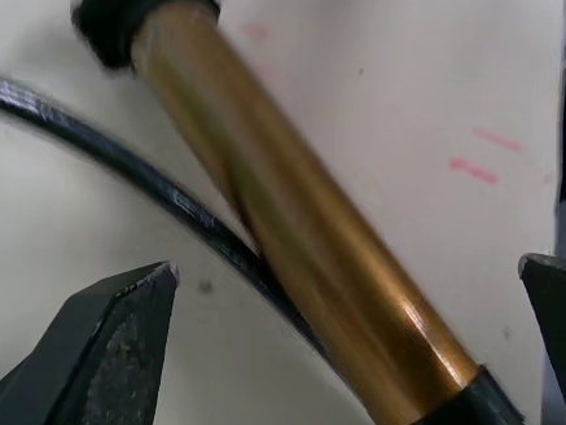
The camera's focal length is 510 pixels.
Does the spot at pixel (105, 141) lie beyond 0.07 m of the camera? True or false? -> True.
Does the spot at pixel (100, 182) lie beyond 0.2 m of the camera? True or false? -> False.
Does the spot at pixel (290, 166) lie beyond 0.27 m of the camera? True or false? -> False.
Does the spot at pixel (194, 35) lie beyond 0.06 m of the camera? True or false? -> True.
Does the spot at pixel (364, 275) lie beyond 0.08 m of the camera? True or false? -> True.
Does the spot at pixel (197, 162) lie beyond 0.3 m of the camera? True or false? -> False.
